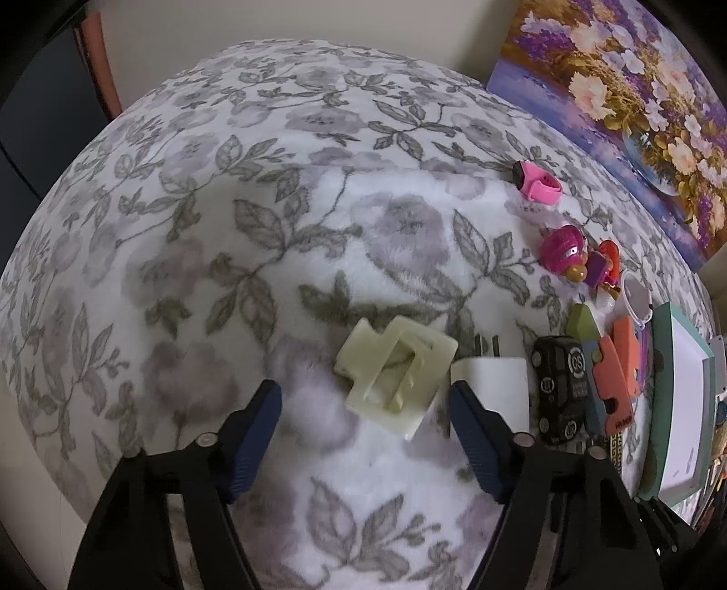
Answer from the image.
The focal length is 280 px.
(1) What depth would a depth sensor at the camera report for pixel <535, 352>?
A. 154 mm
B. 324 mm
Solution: A.
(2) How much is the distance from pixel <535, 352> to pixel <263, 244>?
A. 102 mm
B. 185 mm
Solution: B.
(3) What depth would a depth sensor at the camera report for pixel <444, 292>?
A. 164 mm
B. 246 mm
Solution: A.
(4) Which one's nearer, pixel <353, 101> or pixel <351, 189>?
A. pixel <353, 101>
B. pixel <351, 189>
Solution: B.
